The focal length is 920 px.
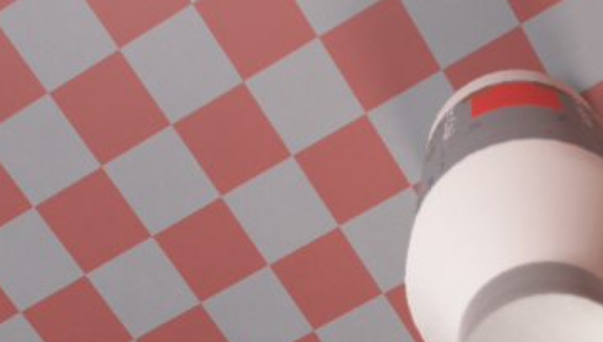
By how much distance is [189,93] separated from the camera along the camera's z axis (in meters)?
0.270

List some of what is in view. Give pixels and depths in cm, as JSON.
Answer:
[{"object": "bottle", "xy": [534, 268], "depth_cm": 14.5}]

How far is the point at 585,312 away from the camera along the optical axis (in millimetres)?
135

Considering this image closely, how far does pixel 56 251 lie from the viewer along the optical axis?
0.292 meters

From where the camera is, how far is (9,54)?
10.87 inches

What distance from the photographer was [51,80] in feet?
0.906

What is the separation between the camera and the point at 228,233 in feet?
0.921
